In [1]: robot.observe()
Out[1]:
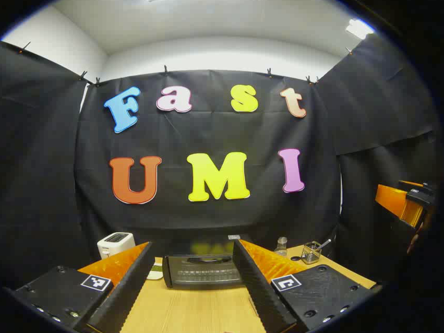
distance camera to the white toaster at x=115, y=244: 49.2 cm
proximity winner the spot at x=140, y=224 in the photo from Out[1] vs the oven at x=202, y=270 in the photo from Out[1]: The oven at x=202, y=270 in the photo from Out[1]
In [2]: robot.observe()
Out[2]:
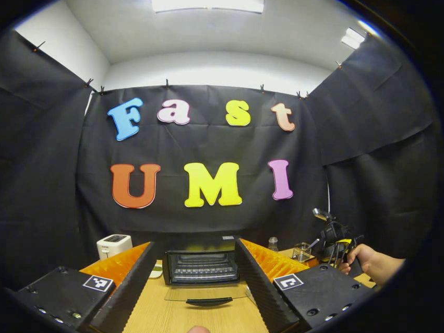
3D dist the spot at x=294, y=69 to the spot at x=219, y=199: 232.5 cm
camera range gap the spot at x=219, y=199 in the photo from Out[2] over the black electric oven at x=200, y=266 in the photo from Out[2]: 35.4 cm
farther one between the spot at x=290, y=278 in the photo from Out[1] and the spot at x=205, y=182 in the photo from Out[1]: The spot at x=205, y=182 in the photo from Out[1]
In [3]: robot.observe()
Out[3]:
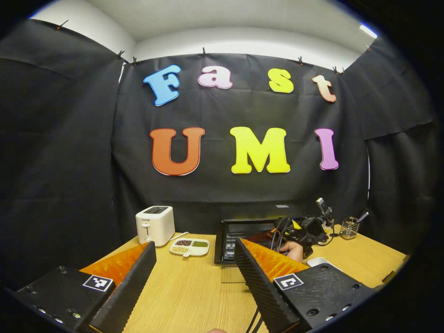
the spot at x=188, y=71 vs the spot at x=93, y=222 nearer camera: The spot at x=93, y=222
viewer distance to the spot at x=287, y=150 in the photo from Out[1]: 94.8 cm
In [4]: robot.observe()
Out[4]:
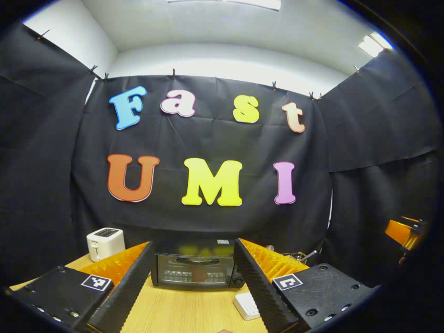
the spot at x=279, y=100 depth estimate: 113.4 cm
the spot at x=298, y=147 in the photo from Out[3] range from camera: 89.9 cm
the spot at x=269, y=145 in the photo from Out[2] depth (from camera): 109.1 cm
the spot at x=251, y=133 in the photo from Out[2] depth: 111.4 cm
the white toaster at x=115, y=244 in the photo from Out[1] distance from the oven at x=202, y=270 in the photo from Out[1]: 36.5 cm
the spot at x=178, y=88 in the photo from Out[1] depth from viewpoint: 94.1 cm
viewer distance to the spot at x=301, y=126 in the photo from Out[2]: 118.0 cm
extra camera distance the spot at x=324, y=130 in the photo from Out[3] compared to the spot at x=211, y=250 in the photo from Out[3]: 33.2 cm
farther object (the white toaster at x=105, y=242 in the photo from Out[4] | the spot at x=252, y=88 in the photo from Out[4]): The spot at x=252, y=88 in the photo from Out[4]
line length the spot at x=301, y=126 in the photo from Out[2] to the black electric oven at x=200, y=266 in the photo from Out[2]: 124.5 cm
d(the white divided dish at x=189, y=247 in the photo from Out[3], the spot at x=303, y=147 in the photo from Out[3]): 83.7 cm
